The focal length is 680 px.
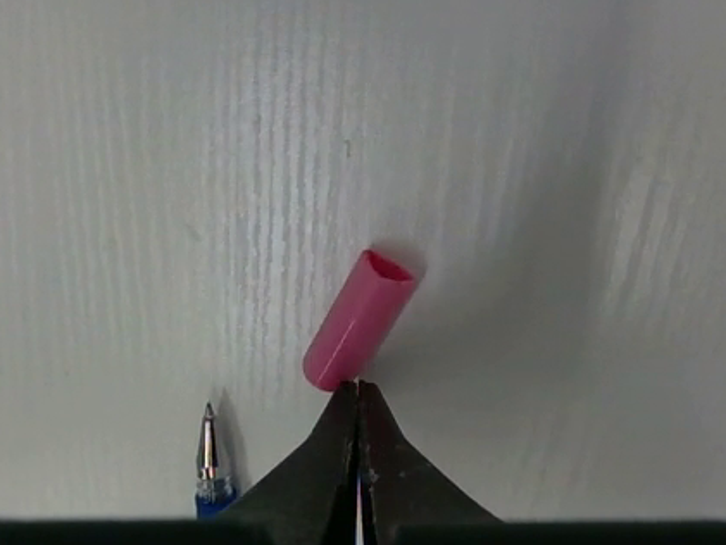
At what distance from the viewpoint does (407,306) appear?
146 mm

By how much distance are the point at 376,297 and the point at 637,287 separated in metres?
0.052

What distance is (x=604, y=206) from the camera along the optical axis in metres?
0.131

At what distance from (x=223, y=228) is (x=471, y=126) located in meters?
0.058

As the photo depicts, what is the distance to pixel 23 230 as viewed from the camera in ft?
0.534

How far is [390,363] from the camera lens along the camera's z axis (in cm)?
15.0

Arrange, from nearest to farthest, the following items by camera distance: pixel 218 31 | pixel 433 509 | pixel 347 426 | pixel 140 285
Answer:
pixel 433 509 < pixel 347 426 < pixel 218 31 < pixel 140 285

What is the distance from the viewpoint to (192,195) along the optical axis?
150mm

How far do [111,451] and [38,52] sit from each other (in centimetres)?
9.9

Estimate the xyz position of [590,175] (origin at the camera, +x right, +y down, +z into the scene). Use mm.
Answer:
(44, -19, 130)

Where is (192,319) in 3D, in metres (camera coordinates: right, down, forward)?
(-0.040, 0.011, 0.159)

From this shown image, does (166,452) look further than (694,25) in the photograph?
Yes

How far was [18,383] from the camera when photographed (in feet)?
0.578

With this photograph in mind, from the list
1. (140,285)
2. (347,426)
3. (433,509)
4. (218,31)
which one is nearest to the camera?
(433,509)

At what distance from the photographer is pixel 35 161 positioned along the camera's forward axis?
157 millimetres

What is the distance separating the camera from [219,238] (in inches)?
5.97

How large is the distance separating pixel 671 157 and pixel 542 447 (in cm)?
6.6

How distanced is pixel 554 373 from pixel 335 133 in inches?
2.68

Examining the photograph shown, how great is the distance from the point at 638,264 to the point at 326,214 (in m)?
0.064

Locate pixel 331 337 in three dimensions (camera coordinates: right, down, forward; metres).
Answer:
(-0.007, 0.014, 0.147)

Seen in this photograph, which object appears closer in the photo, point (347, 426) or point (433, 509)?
point (433, 509)

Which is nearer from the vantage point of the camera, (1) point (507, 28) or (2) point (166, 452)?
(1) point (507, 28)

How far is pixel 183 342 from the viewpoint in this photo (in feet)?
0.528
